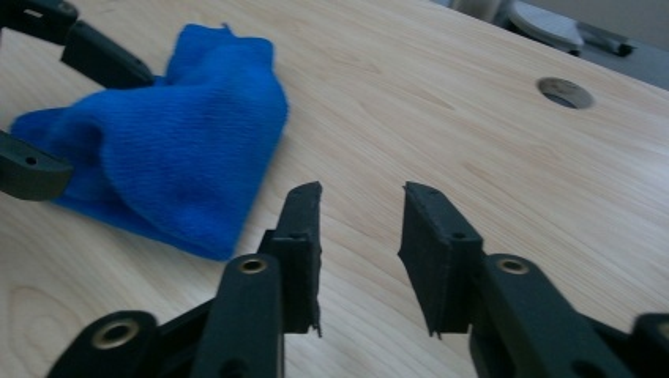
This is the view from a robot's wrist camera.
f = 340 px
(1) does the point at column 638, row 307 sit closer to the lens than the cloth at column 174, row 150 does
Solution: No.
